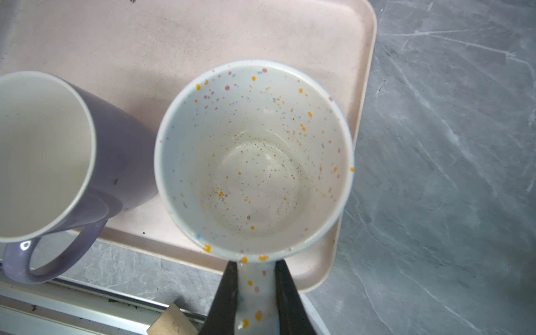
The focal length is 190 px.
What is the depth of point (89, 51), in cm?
19.8
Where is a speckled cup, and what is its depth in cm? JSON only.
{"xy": [254, 152], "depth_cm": 16.5}
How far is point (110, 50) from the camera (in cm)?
19.7
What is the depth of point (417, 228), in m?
0.18
